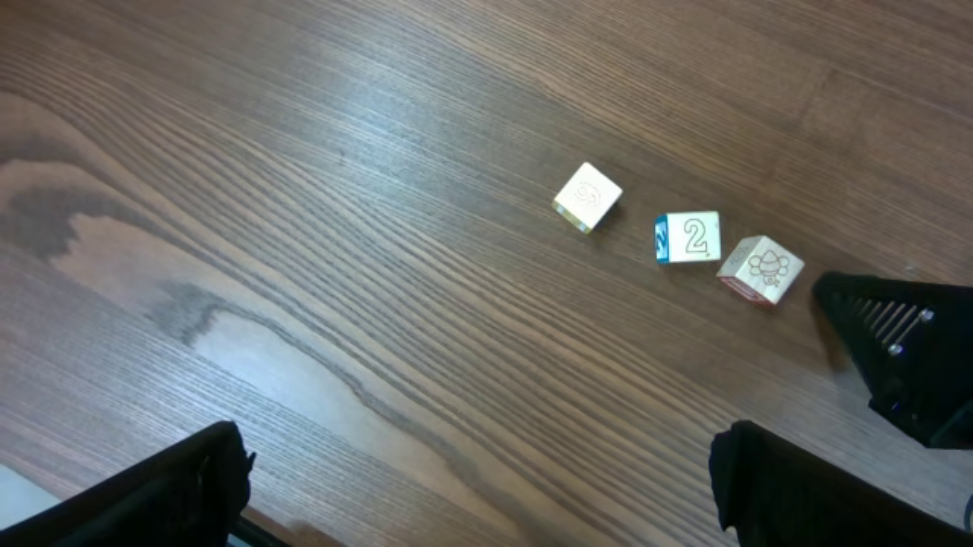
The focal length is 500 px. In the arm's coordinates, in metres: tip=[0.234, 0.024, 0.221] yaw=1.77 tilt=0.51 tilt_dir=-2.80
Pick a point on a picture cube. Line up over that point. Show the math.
Picture cube: at (762, 268)
Going straight down, the gripper lands at: (513, 340)
Offset right in the picture ≈ 0.145 m
Offset up in the picture ≈ 0.048 m
Picture right, in the arm's axes = (cos(yaw), sin(yaw)) = (cos(1.77), sin(1.77)) = (-0.198, 0.980)
Picture up, in the arm's axes = (-sin(yaw), cos(yaw)) = (-0.980, -0.198)
Move = offset right × picture right + offset up × picture up = 0.145 × (-0.198, 0.980) + 0.048 × (-0.980, -0.198) = (-0.076, 0.133) m
Target = tip + move = (0.234, 0.024) + (-0.076, 0.133) = (0.158, 0.157) m
Length of the move = √((-0.076)² + 0.133²) = 0.153 m
Already lined up (within 0.02 m)? 0.153 ≥ 0.02, so no
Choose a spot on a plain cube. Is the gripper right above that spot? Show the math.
Plain cube: at (589, 195)
Going straight down, the gripper lands at: (513, 340)
Offset right in the picture ≈ 0.045 m
Offset up in the picture ≈ 0.091 m
Picture right, in the arm's axes = (cos(yaw), sin(yaw)) = (cos(1.77), sin(1.77)) = (-0.198, 0.980)
Picture up, in the arm's axes = (-sin(yaw), cos(yaw)) = (-0.980, -0.198)
Move = offset right × picture right + offset up × picture up = 0.045 × (-0.198, 0.980) + 0.091 × (-0.980, -0.198) = (-0.098, 0.026) m
Target = tip + move = (0.234, 0.024) + (-0.098, 0.026) = (0.136, 0.050) m
Length of the move = √((-0.098)² + 0.026²) = 0.101 m
Lined up (within 0.02 m)? 0.101 ≥ 0.02, so no
